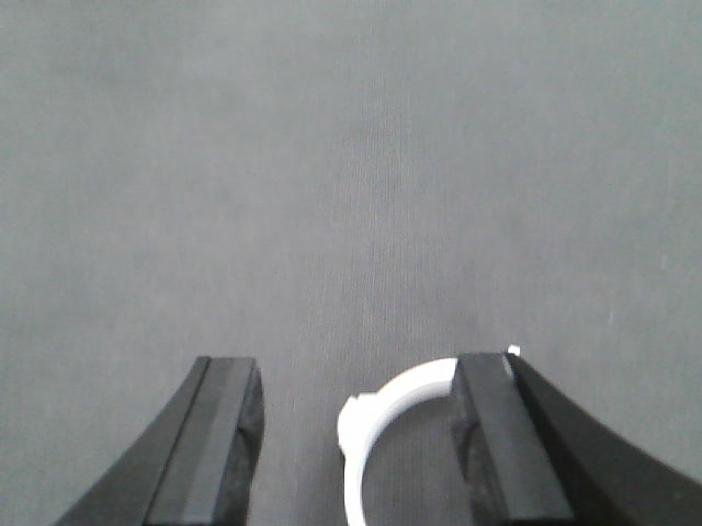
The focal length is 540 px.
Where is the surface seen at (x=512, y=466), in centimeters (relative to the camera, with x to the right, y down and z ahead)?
(2.5, 3.4, 8.4)

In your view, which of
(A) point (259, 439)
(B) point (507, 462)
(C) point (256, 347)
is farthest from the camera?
(C) point (256, 347)

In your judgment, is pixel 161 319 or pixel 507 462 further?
pixel 161 319

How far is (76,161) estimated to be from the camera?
48.5cm

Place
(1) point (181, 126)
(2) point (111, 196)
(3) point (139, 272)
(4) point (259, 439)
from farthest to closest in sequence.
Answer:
(1) point (181, 126) > (2) point (111, 196) > (3) point (139, 272) > (4) point (259, 439)

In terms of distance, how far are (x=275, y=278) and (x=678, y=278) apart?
25.0 cm

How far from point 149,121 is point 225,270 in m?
0.207

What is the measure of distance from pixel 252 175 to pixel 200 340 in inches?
5.88

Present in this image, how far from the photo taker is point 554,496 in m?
0.078

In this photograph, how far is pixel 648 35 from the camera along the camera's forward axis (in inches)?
18.72

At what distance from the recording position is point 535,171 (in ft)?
1.305

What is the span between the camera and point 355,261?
37.2 cm

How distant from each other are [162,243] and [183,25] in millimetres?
319

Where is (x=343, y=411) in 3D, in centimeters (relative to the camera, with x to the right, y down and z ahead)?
(-0.3, 9.2, 30.3)

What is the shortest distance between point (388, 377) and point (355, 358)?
0.023 metres

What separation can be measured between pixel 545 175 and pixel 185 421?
35.3 centimetres

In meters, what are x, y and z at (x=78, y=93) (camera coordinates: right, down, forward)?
(-0.273, -0.154, 0.555)

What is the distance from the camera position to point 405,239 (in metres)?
0.377

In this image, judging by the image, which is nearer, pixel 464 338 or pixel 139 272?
pixel 464 338

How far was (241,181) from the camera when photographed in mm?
439

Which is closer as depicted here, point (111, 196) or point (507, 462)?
point (507, 462)

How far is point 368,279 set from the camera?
361mm

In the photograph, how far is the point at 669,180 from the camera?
375 millimetres
